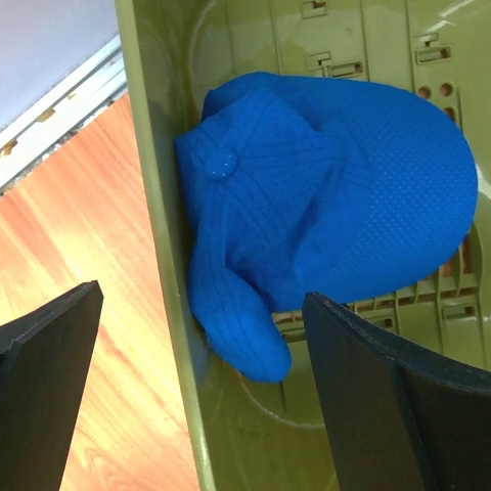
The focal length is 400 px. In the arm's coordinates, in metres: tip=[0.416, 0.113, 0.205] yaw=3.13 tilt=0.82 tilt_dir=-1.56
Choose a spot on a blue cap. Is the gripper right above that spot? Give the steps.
Blue cap: at (329, 186)
Where the gripper would land: (203, 287)
Offset right in the picture ≈ 0.061 m
Offset up in the picture ≈ 0.048 m
Picture right, in the arm's axes = (cos(yaw), sin(yaw)) = (cos(3.13), sin(3.13)) = (-1.000, 0.012)
Picture up, in the arm's axes = (-sin(yaw), cos(yaw)) = (-0.012, -1.000)
Move = offset right * picture right + offset up * picture up = 0.061 * (-1.000, 0.012) + 0.048 * (-0.012, -1.000) = (-0.062, -0.047) m
Goal = tip + move = (0.416, 0.113) + (-0.062, -0.047) = (0.354, 0.066) m
Distance to move = sqrt((-0.062)^2 + (-0.047)^2) = 0.078 m
Lined up (within 0.02 m)? 0.078 >= 0.02, so no
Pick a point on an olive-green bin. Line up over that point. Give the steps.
Olive-green bin: at (452, 51)
Where the gripper would land: (203, 287)
Offset right in the picture ≈ 0.183 m
Offset up in the picture ≈ 0.165 m
Picture right, in the arm's axes = (cos(yaw), sin(yaw)) = (cos(3.13), sin(3.13)) = (-1.000, 0.012)
Picture up, in the arm's axes = (-sin(yaw), cos(yaw)) = (-0.012, -1.000)
Move = offset right * picture right + offset up * picture up = 0.183 * (-1.000, 0.012) + 0.165 * (-0.012, -1.000) = (-0.185, -0.163) m
Goal = tip + move = (0.416, 0.113) + (-0.185, -0.163) = (0.231, -0.050) m
Distance to move = sqrt((-0.185)^2 + (-0.163)^2) = 0.247 m
Lined up before moving (within 0.02 m)? 0.247 >= 0.02, so no
